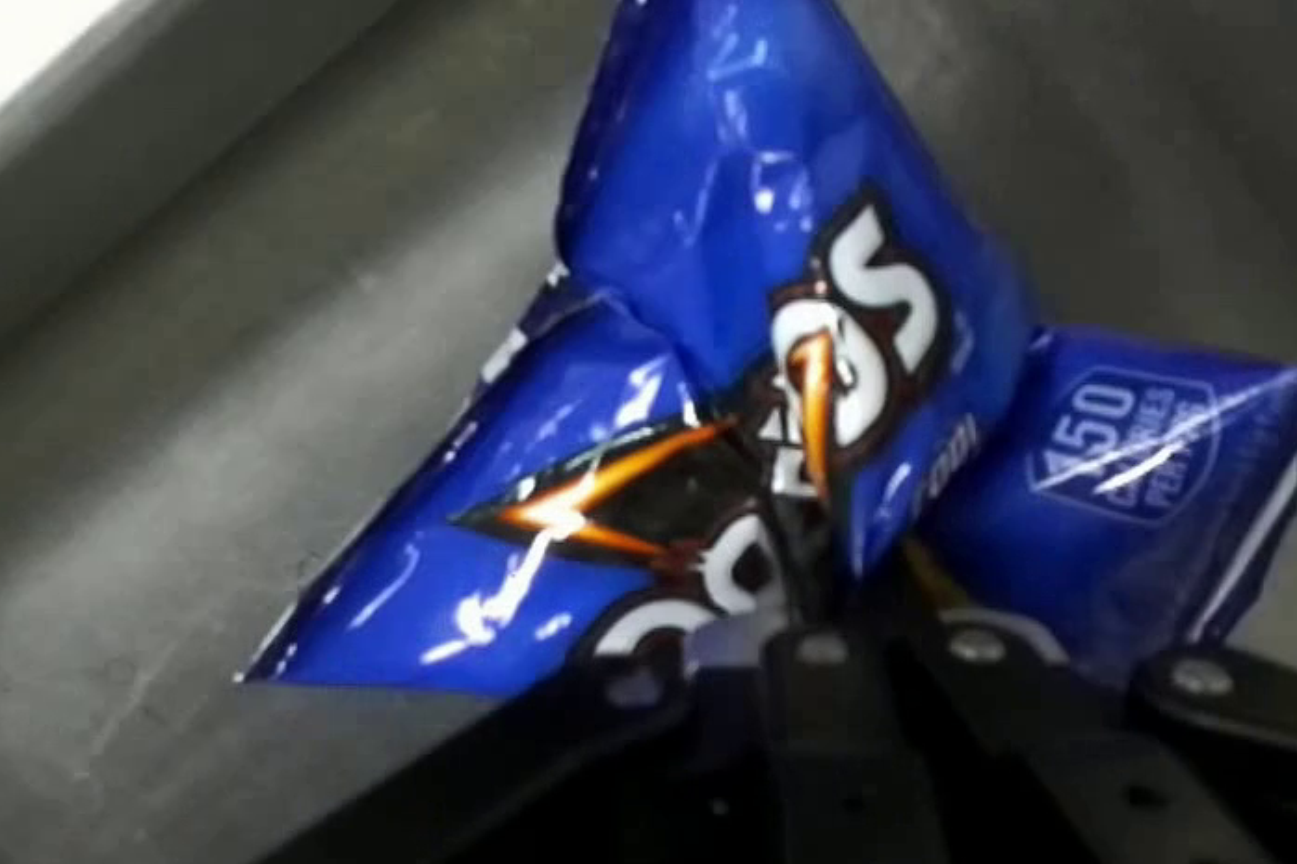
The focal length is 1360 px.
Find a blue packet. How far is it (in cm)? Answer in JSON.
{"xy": [759, 218], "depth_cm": 14.5}
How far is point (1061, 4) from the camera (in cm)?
26.5
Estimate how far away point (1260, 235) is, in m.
0.278
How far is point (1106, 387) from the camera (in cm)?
15.5
